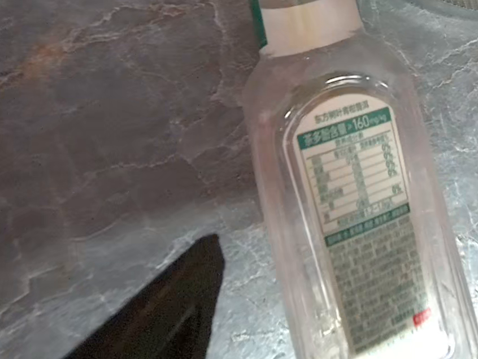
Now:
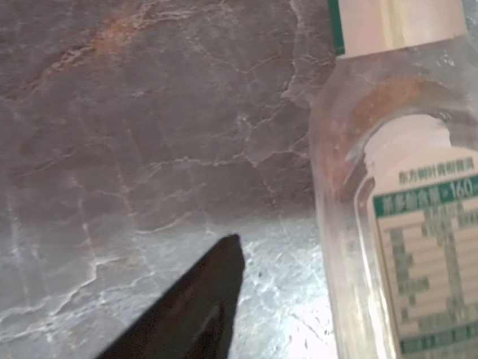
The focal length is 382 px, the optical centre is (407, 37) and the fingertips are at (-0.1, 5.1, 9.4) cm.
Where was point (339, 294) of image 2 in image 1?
[275, 226]
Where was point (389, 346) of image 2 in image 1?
[317, 246]
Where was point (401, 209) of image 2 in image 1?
[318, 141]
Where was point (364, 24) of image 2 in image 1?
[282, 26]
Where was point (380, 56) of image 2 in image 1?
[296, 45]
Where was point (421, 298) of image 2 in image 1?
[337, 203]
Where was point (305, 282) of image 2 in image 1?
[242, 259]
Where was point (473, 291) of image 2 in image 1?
[375, 193]
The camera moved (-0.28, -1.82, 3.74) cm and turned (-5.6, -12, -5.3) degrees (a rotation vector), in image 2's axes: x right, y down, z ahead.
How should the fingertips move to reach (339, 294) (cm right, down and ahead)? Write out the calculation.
Same point in image 1: (275, 226)
Lens distortion: small
Corrected for the turn = (275, 226) rotated by (5.6, 12, 5.3) degrees = (349, 165)
Parallax in y = 165 - 294 = -129 px
Pixels from centre = 165 - 37 = 128 px
Depth = (focal length * move down - pixels from centre * move ahead) / parallax = (382 * (-1.82) - 128 * 3.74) / (-129) = (-695.24 - 478.72) / (-129) = -1173.96 / (-129) = 9.1 cm
Right of the camera ~ -1.6 cm
Down from the camera ~ 5.7 cm
Offset = (right, down, depth) - fingertips = (-1.6, 5.7, 9.1) - (-0.1, 5.1, 9.4) = (-1.5, 0.6, -0.3) cm
Between the fingers? yes
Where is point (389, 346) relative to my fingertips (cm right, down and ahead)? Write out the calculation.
Same point in image 1: (317, 246)
Lens distortion: small
Corrected for the turn = (317, 246) rotated by (5.6, 12, 5.3) degrees = (385, 190)
Parallax in y = 190 - 346 = -156 px
Pixels from centre = 190 - 37 = 153 px
Depth = (focal length * move down - pixels from centre * move ahead) / parallax = (382 * (-1.82) - 153 * 3.74) / (-156) = (-695.24 - 572.22) / (-156) = -1267.46 / (-156) = 8.1 cm
Right of the camera ~ -0.4 cm
Down from the camera ~ 6.2 cm
Offset = (right, down, depth) - fingertips = (-0.4, 6.2, 8.1) - (-0.1, 5.1, 9.4) = (-0.3, 1.1, -1.3) cm
Between the fingers? yes
